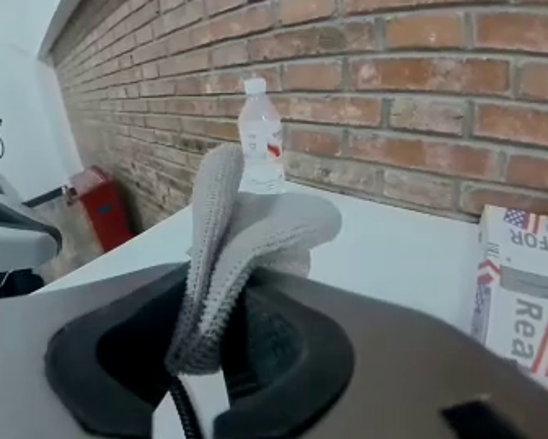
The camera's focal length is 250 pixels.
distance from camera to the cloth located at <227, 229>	11.0 centimeters.
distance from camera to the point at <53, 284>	29.4 centimeters.
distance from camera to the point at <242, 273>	9.1 centimeters.
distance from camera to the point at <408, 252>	35.6 centimeters.
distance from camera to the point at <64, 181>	196.6 centimeters.
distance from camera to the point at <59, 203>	187.4 centimeters.
